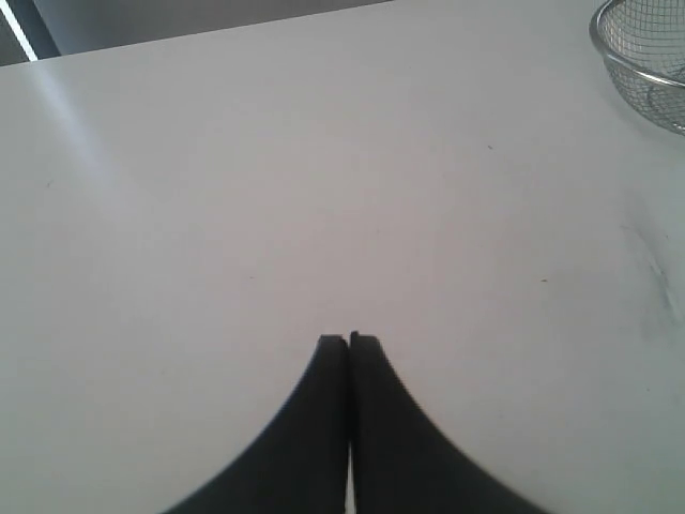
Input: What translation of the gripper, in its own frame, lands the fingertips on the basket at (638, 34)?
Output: right: 23.6 cm; up: 7.1 cm; forward: 35.2 cm
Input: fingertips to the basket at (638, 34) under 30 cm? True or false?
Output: false
